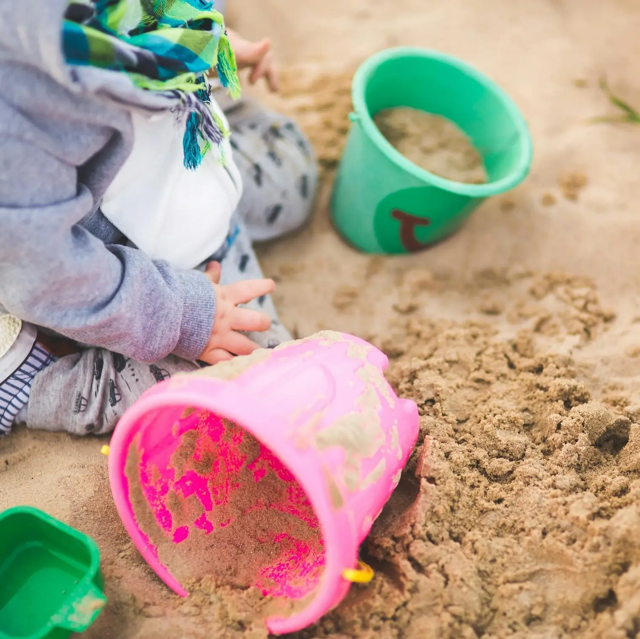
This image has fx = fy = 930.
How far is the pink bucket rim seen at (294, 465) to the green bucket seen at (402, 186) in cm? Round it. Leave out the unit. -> 30
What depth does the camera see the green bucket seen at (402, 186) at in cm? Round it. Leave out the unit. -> 74
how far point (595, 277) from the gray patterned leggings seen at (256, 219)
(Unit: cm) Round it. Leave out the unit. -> 29
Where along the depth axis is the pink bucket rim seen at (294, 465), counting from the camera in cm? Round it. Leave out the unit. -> 52
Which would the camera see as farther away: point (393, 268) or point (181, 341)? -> point (393, 268)
